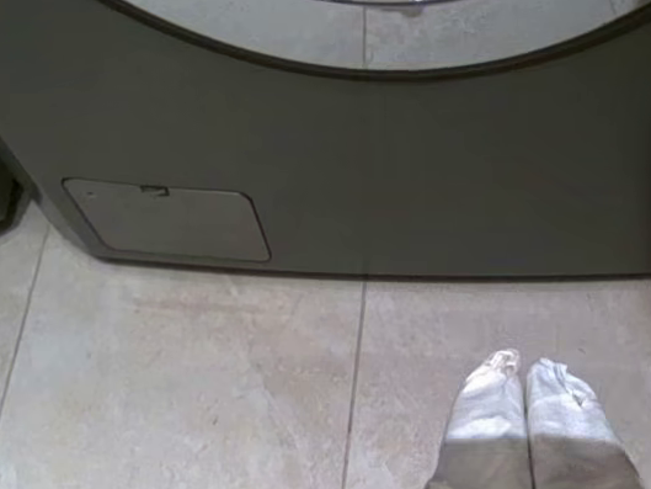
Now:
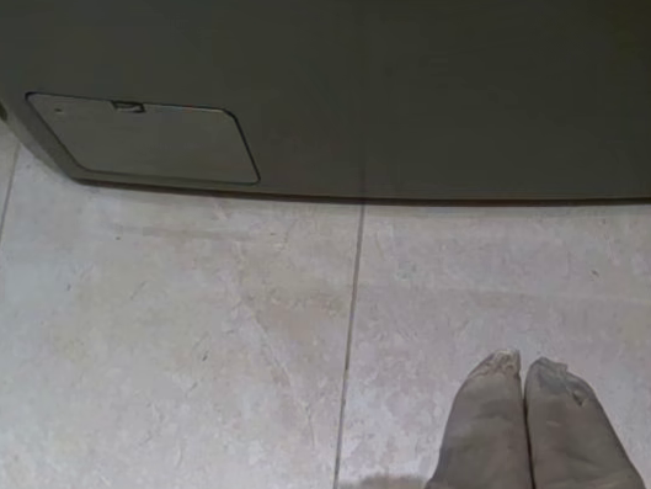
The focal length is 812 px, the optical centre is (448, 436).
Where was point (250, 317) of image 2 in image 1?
[259, 383]
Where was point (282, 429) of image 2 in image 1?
[287, 488]
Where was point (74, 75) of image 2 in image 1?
[107, 162]
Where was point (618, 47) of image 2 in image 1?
[596, 136]
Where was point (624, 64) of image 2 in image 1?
[603, 151]
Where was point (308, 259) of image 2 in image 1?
[314, 330]
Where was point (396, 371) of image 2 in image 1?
[396, 433]
